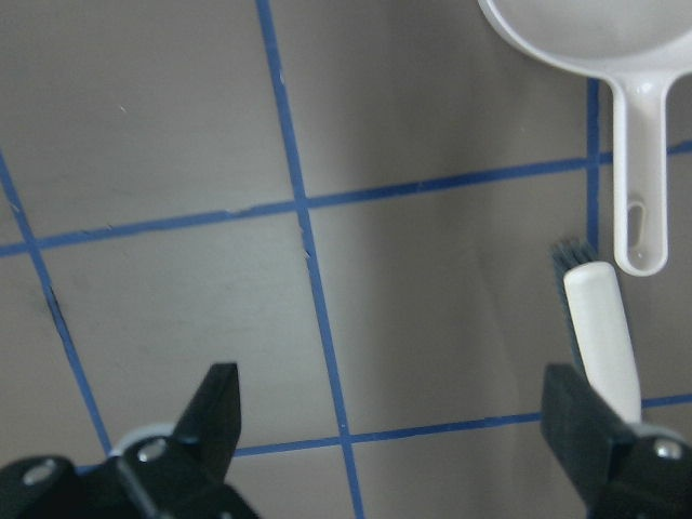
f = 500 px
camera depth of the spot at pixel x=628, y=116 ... 35.1 cm.
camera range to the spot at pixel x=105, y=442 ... 46.8 cm.
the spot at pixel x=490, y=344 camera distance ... 44.0 cm.
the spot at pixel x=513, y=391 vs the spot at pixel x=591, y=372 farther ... The spot at pixel x=513, y=391.
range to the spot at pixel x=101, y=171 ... 40.5 cm.
